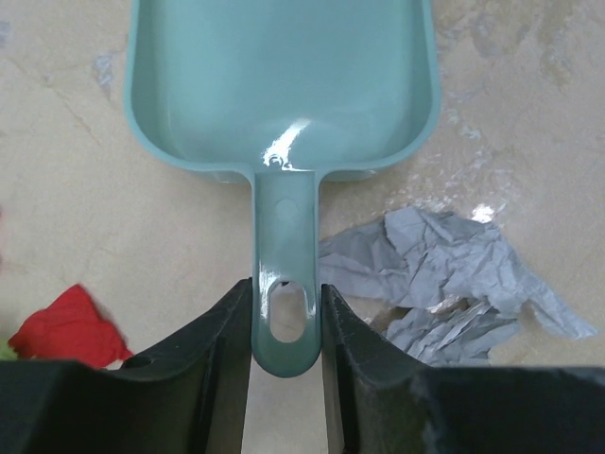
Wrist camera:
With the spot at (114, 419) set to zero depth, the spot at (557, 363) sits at 5.8 inches.
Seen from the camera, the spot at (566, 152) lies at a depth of 7.8 inches.
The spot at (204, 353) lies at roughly 3.1 inches from the camera.
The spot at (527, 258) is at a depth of 7.6 inches.
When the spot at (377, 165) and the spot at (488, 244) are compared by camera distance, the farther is the spot at (488, 244).
